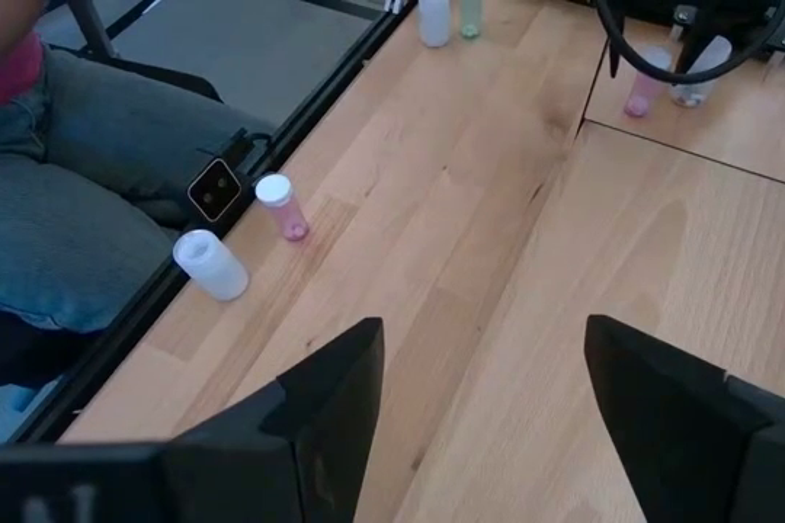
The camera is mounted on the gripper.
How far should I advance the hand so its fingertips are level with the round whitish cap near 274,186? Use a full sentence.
Counting only the direction the gripper points, the round whitish cap near 274,186 is ahead of the jaw tips by 0.26 m.

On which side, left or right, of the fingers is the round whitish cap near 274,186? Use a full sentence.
Relative to the end effector, the round whitish cap near 274,186 falls on the left.

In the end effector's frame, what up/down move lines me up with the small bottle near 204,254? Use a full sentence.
The TCP, moving up or down in gripper coordinates to center on the small bottle near 204,254, needs to go 0.06 m down.

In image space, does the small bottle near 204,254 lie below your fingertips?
No.

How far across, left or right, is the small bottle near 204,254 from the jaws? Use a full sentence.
For the fingers to line up with the small bottle near 204,254, the hand should shift 0.19 m to the left.

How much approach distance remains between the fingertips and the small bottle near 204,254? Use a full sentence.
The small bottle near 204,254 lies ahead of the gripper tips, along the gripper axis, by 0.22 m.

